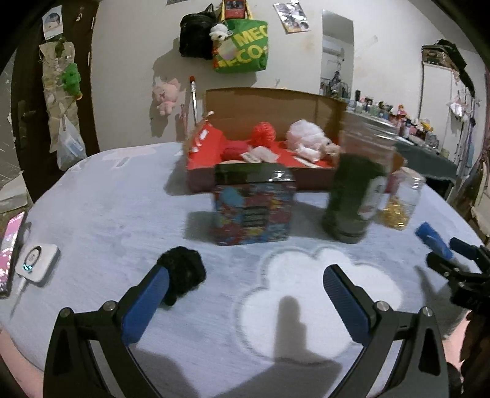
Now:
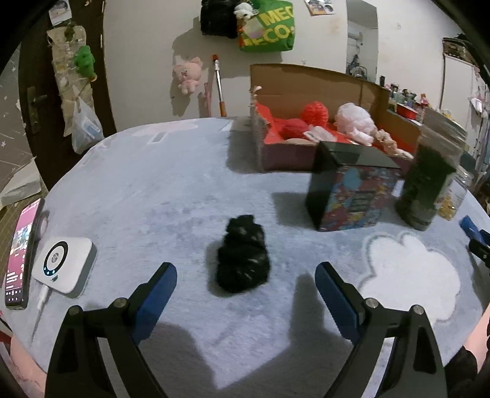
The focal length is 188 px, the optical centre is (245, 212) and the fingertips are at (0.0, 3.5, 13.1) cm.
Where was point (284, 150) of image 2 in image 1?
[203, 174]
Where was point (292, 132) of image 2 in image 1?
[229, 154]
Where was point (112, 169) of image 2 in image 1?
[81, 189]
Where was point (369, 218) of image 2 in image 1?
[273, 233]
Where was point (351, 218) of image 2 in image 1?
[249, 232]
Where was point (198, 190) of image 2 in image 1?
[135, 209]
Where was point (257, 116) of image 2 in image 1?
[189, 143]
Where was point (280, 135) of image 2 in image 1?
[220, 158]
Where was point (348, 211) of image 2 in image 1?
[242, 226]
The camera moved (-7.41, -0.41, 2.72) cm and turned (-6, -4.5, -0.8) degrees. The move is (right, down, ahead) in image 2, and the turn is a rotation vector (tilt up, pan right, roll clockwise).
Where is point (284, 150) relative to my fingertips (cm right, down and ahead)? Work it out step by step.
Same point in image 1: (203, 174)
Lens distortion: small
Corrected for the turn = (203, 174) rotated by (6, 4.5, 0.8) degrees = (218, 153)
Parallax in x = 218 - 284 = -66 px
Pixels from centre = 218 - 245 = -27 px
Depth = (focal length * move right - pixels from centre * move ahead) / parallax = (188 * (-7.41) - (-27) * 2.72) / (-66) = (-1393.08 - (-73.44)) / (-66) = -1319.64 / (-66) = 20.0 cm
Right of the camera: about 4.4 cm
Down from the camera: about -6.9 cm
Offset = (right, down, depth) - fingertips = (4.4, -6.9, 20.0) - (0.0, 3.5, 13.1) = (4.4, -10.4, 6.9) cm
Between the fingers? no
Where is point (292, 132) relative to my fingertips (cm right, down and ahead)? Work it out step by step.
Same point in image 1: (229, 154)
Lens distortion: too large to triangulate
Depth by eye: about 27.2 cm
Right of the camera: about 7.5 cm
Down from the camera: about -12.7 cm
Offset = (right, down, depth) - fingertips = (7.5, -12.7, 27.2) - (0.0, 3.5, 13.1) = (7.5, -16.2, 14.1) cm
Between the fingers? no
